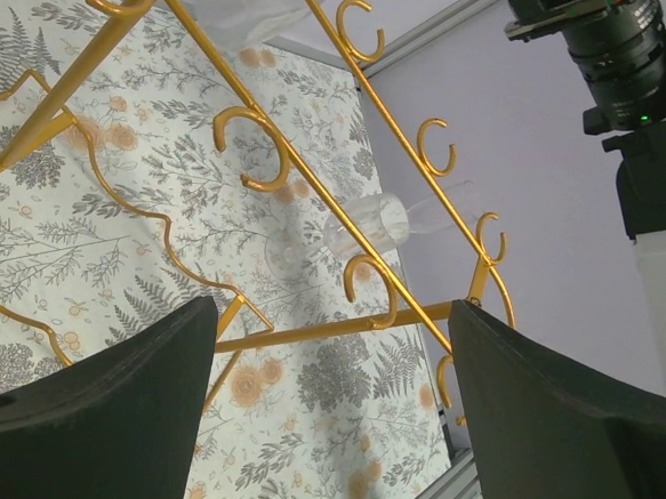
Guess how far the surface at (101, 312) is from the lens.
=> Approximately 456mm
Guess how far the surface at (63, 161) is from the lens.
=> Approximately 465mm
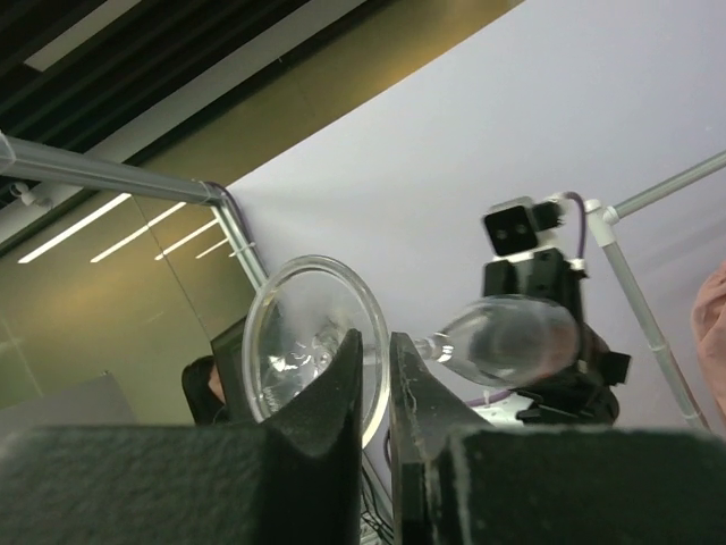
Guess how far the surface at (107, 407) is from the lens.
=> Approximately 2588mm
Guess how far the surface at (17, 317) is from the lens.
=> Approximately 2986mm
